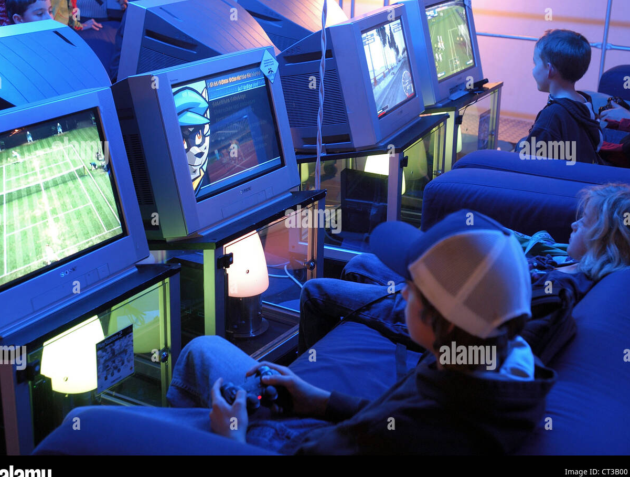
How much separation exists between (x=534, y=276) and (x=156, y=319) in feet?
3.14

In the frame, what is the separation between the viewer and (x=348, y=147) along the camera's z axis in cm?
262

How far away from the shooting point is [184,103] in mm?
1735

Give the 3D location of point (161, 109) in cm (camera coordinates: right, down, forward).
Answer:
(-38, -32, 166)

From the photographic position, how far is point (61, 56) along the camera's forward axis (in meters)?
1.73

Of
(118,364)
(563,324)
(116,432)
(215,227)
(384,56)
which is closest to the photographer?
(116,432)

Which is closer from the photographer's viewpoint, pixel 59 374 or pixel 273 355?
pixel 59 374

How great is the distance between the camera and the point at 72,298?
1.48m

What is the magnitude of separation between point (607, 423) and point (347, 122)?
1.72m

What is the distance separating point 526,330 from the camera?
1.26 m

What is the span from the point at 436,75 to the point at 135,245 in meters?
1.93

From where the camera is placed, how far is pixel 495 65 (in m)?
5.49

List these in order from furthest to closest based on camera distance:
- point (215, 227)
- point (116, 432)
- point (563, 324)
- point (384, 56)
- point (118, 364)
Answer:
point (384, 56) > point (215, 227) > point (118, 364) > point (563, 324) > point (116, 432)

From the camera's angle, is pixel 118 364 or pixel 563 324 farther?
pixel 118 364

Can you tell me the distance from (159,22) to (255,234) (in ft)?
2.54

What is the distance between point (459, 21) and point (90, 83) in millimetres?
2182

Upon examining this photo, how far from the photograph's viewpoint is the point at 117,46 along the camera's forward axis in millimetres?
2852

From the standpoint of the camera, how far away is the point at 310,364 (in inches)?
63.8

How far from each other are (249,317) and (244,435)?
848 millimetres

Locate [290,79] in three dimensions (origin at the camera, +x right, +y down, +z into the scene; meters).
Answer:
(-0.09, -0.62, 2.63)

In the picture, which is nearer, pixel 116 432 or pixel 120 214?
pixel 116 432

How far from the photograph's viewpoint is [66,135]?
1474 mm

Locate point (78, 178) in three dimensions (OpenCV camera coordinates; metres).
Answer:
(-0.53, -0.13, 1.51)
